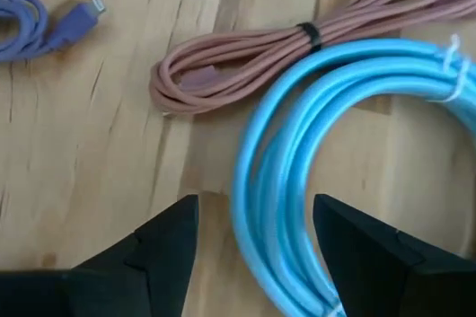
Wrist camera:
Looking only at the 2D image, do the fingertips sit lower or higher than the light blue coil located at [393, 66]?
lower
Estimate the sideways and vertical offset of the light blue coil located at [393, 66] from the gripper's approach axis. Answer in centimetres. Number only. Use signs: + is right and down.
[5.5, -4.9]
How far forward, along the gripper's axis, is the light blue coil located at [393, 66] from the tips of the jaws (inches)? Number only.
1.1
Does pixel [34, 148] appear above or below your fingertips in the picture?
above
